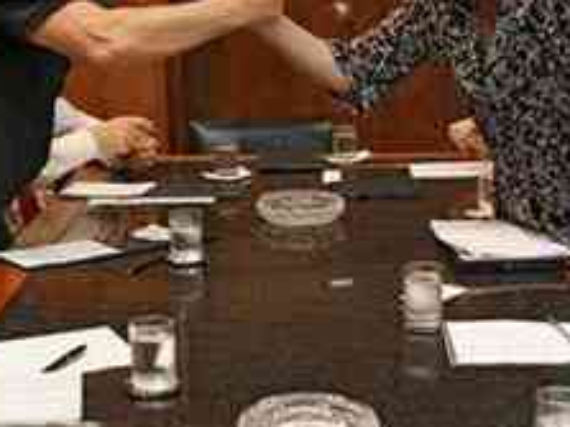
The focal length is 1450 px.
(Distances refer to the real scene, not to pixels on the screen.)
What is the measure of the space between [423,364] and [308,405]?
0.98 feet

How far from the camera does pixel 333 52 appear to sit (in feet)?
10.6

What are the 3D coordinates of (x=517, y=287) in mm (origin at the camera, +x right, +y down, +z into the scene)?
(392, 125, 2430)

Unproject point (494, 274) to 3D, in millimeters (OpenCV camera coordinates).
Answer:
(365, 106, 2509)

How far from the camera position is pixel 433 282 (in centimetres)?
218

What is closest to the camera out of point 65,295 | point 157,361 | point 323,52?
point 157,361

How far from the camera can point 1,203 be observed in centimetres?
303

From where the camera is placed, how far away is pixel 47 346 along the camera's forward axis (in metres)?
2.13

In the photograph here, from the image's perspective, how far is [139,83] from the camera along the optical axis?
6.50 metres

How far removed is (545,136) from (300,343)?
2.89 ft

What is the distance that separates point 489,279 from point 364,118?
160 inches

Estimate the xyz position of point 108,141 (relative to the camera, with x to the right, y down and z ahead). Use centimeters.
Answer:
(-47, -19, 384)

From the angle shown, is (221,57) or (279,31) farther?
(221,57)

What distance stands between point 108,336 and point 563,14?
1.07 meters

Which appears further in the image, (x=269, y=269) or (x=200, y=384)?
(x=269, y=269)

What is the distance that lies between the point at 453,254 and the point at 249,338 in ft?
1.99

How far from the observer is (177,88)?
6.63 m

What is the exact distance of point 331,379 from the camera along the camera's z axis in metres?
1.95

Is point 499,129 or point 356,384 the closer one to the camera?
point 356,384

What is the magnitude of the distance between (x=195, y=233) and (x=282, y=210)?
0.44 meters

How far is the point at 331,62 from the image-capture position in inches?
127

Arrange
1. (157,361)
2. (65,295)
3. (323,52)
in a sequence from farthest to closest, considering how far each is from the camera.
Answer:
(323,52)
(65,295)
(157,361)

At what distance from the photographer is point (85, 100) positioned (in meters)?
6.49
